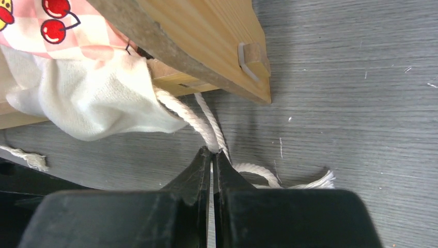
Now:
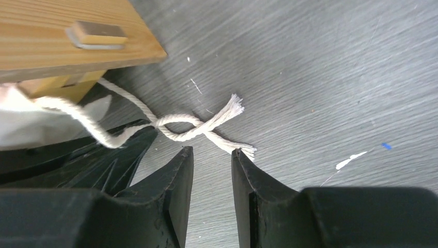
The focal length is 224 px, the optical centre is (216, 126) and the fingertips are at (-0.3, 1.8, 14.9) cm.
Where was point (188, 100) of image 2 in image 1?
[262, 155]
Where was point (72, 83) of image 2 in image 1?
[189, 85]
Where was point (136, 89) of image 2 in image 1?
[216, 114]
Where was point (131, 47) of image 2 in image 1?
[259, 83]
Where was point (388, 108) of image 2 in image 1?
out of view
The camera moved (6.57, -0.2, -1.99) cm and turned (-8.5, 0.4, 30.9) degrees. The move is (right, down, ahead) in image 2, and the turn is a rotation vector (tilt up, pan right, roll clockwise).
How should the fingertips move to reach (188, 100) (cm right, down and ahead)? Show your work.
Match in image 1: (262, 155)
Lens distortion: small
Without the rotation = (262, 155) rotated by (8.5, -0.4, -30.9) degrees = (260, 96)
Disparity in x = 260 - 188 = 72 px
Pixels from centre = 260 - 216 = 44 px
Depth = (focal length * move right - pixels from centre * move ahead) / disparity = (224 * 6.57 - 44 * (-1.99)) / 72 = (1471.68 - (-87.56)) / 72 = 1559.24 / 72 = 21.7 cm
Right of the camera = (x - centre x) * depth / focal length = (188 - 216) * 21.7 / 224 = -2.7 cm
Down from the camera = (y - centre y) * depth / focal length = (100 - 126) * 21.7 / 224 = -2.5 cm
From the fingertips = (right, down, depth) - fingertips = (-2.7, -2.5, 21.7) - (-0.3, 1.8, 14.9) = (-2.4, -4.3, 6.8) cm
Between the fingers? no
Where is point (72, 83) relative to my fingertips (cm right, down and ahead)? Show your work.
Match in image 1: (189, 85)
Lens distortion: small
Without the rotation = (189, 85) rotated by (8.5, -0.4, -30.9) degrees = (160, 72)
Disparity in x = 160 - 72 = 88 px
Pixels from centre = 160 - 216 = -56 px
Depth = (focal length * move right - pixels from centre * move ahead) / disparity = (224 * 6.57 - (-56) * (-1.99)) / 88 = (1471.68 - 111.44) / 88 = 1360.24 / 88 = 15.5 cm
Right of the camera = (x - centre x) * depth / focal length = (72 - 216) * 15.5 / 224 = -10.0 cm
Down from the camera = (y - centre y) * depth / focal length = (83 - 126) * 15.5 / 224 = -3.0 cm
From the fingertips = (right, down, depth) - fingertips = (-10.0, -3.0, 15.5) - (-0.3, 1.8, 14.9) = (-9.7, -4.8, 0.6) cm
Between the fingers? no
